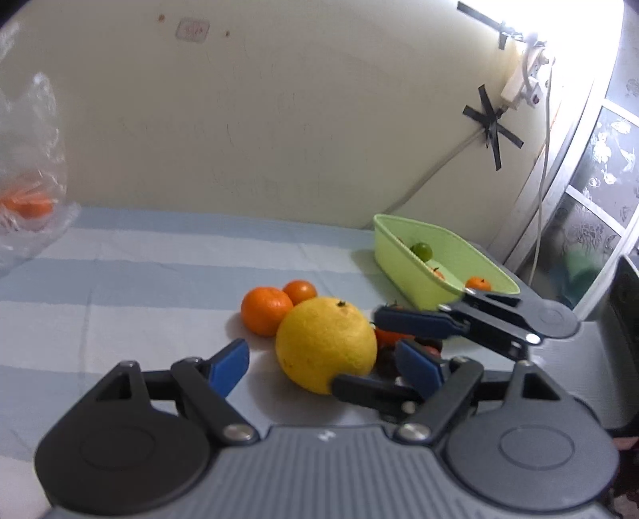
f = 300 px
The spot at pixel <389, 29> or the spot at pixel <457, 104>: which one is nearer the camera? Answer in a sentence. The spot at pixel <389, 29> is nearer.
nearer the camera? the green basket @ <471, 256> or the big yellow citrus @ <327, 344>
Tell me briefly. Should be the big yellow citrus.
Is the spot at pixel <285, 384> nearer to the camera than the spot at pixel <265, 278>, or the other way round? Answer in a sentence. The spot at pixel <285, 384> is closest.
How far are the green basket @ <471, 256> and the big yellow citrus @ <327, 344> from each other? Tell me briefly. Around 34.0cm, point to point.
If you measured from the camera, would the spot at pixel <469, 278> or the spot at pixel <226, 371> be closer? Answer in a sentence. The spot at pixel <226, 371> is closer.
